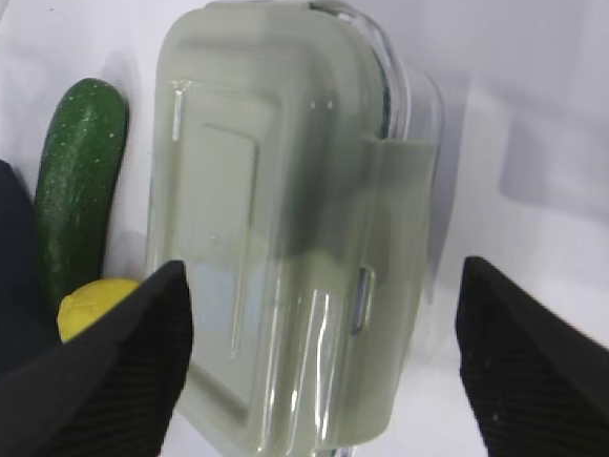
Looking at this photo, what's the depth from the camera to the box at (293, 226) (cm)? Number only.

13.0

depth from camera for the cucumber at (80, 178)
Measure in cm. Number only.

30.6

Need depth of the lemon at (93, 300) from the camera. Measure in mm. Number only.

278

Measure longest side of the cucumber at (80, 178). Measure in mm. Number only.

149

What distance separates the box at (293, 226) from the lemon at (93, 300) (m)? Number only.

0.196

